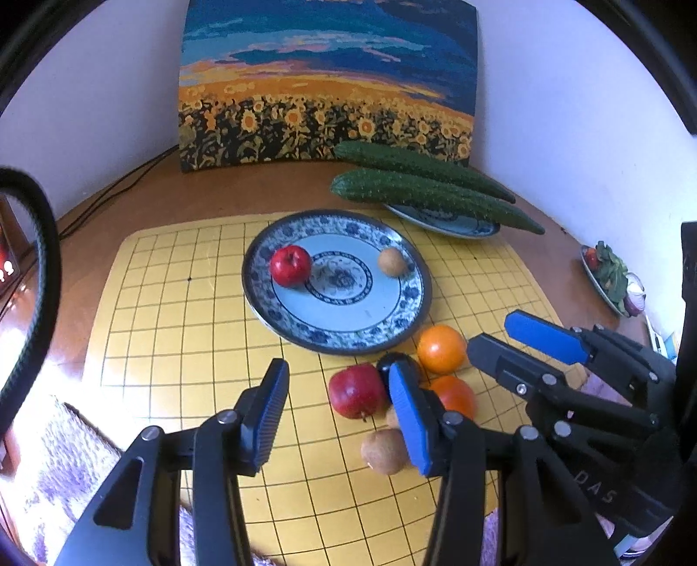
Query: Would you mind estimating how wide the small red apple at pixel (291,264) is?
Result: 3.0 centimetres
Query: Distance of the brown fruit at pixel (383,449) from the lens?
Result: 12.1 centimetres from the camera.
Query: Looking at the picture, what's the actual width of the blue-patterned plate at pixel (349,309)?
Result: About 14.5 centimetres, judging by the image.
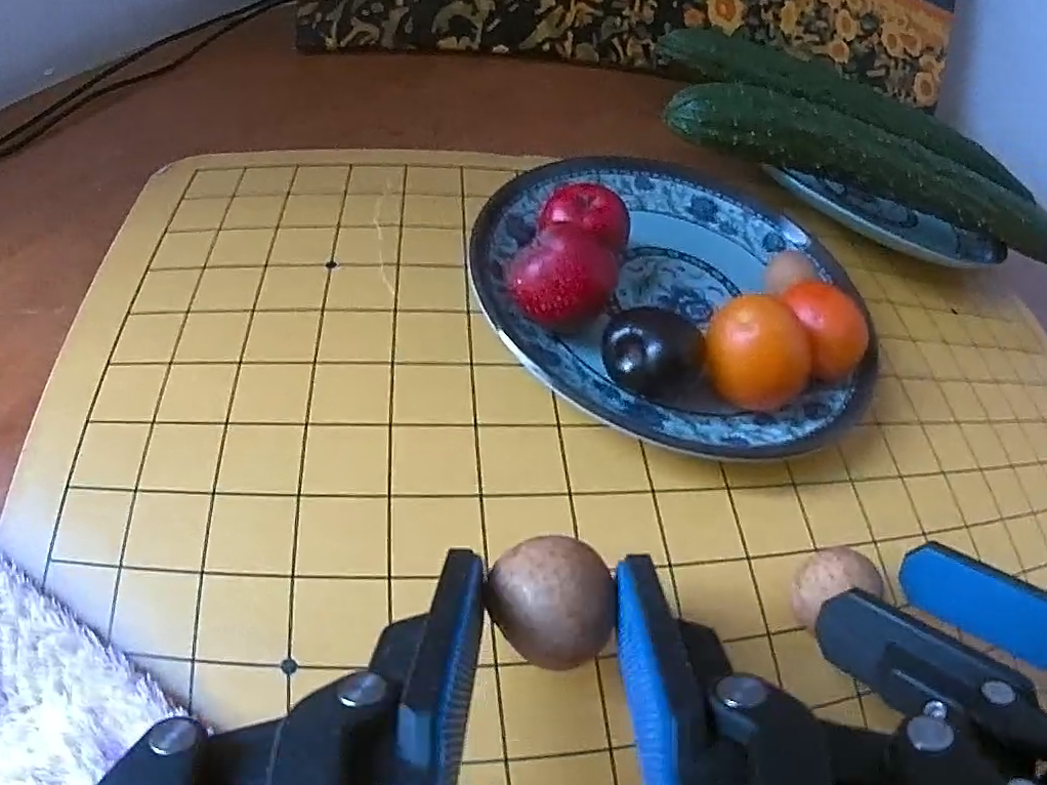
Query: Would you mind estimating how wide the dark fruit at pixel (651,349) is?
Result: 2.8 centimetres
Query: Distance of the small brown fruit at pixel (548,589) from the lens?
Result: 11.0 centimetres from the camera.
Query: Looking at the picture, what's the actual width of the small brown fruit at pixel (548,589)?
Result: About 2.3 centimetres, judging by the image.
